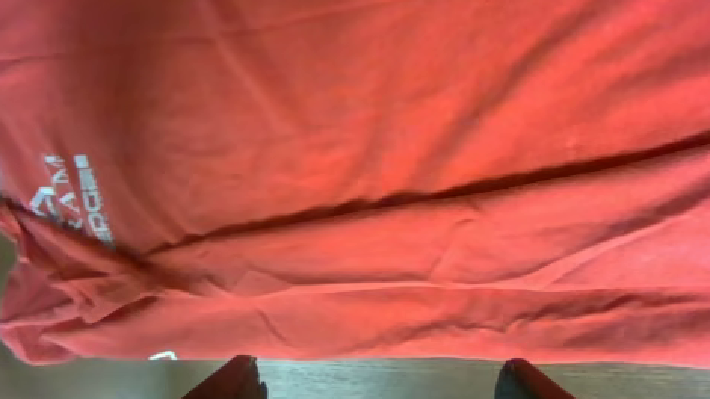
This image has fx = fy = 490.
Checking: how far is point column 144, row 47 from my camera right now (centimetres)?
The distance between the lens and point column 144, row 47 is 35.0 centimetres.
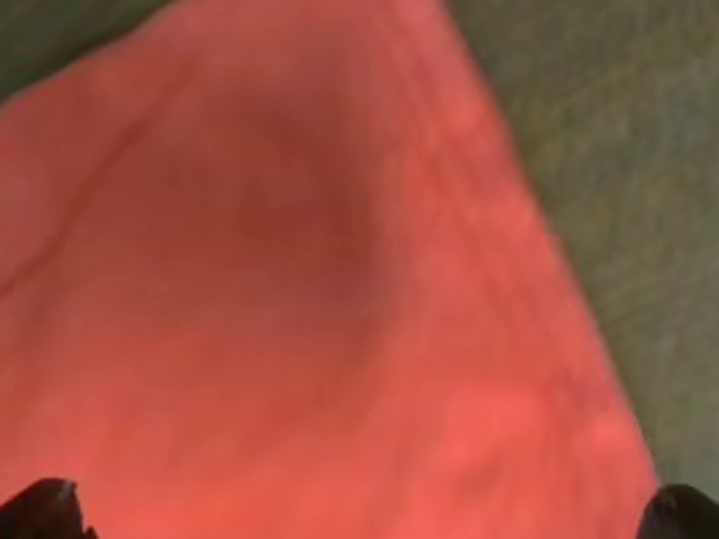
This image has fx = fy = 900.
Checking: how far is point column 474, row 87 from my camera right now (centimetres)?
The distance between the lens and point column 474, row 87 is 18.6 centimetres.
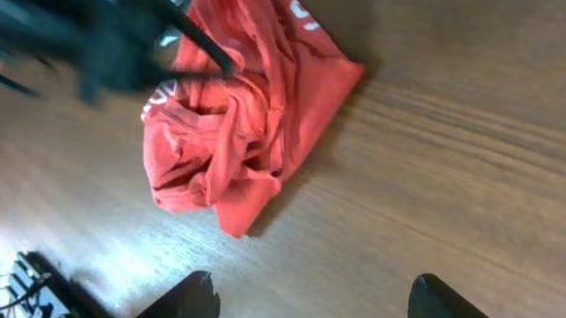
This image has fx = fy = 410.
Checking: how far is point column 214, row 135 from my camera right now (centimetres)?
The distance between the lens and point column 214, row 135 is 38.9 centimetres.
